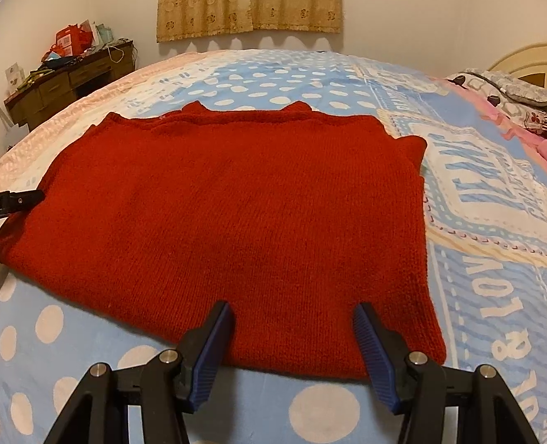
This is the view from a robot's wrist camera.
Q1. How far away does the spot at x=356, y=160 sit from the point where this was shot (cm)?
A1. It's 18.6 centimetres away.

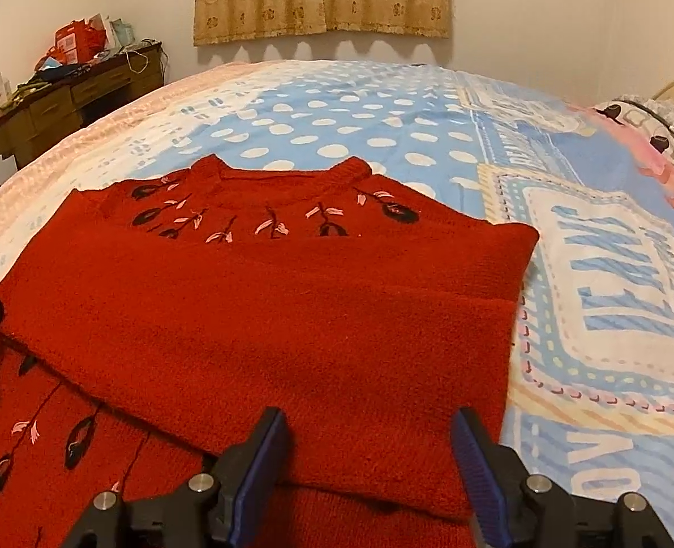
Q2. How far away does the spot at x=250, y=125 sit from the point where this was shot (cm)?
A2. It's 43.5 centimetres away.

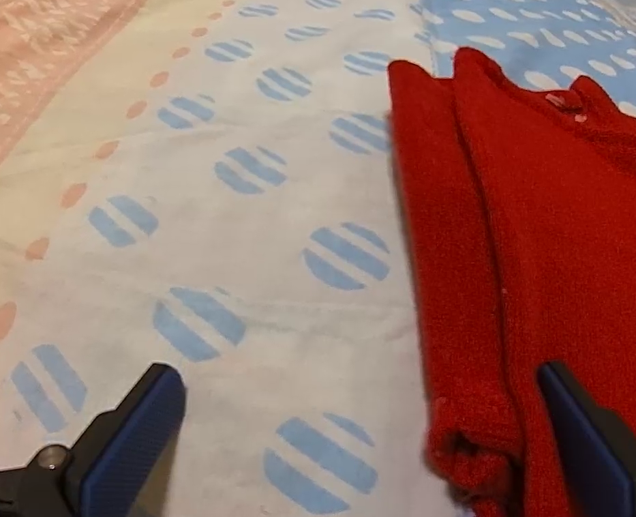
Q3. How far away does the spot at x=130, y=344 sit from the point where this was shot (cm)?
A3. It's 11.7 centimetres away.

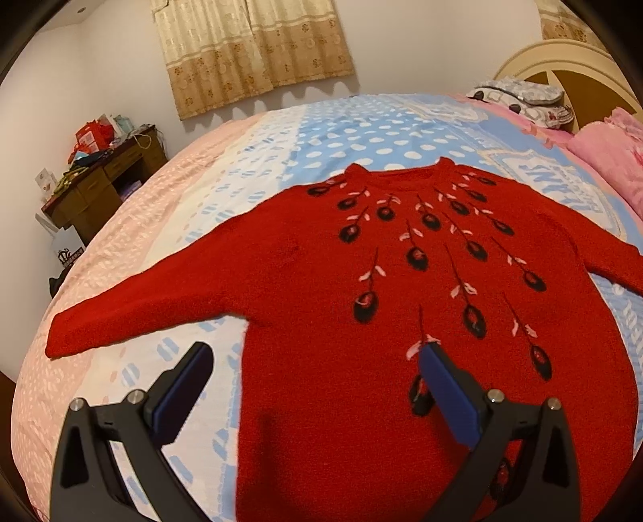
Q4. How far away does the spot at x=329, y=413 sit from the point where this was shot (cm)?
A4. It's 13.5 centimetres away.

